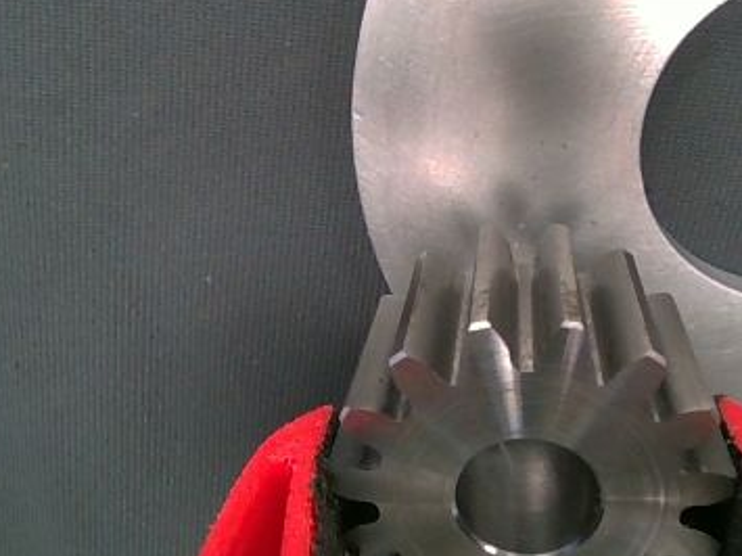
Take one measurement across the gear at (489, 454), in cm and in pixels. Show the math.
Actual size ≈ 3.7 cm
Edge pixels: (368, 502), (700, 373)
Size in pixels = sqrt((700 - 368)^2 + (502 - 373)^2) = 356 px
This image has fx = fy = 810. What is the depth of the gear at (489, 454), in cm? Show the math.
Distance from the camera = focal length * actual size / size in pixels = 810 * 3.7 / 356 = 8.4 cm
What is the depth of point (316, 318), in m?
0.140
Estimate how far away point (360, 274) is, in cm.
13.6
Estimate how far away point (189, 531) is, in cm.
16.0
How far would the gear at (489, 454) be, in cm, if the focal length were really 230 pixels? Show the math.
Distance from the camera = focal length * actual size / size in pixels = 230 * 3.7 / 356 = 2.4 cm
